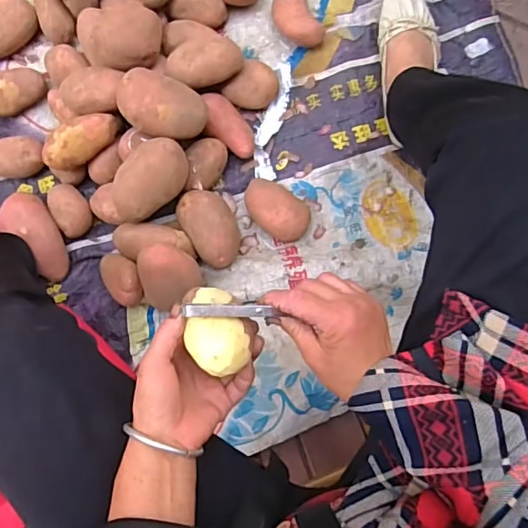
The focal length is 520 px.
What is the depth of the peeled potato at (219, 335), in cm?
44.2
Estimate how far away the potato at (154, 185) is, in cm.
73.8
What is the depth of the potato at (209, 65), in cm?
75.5
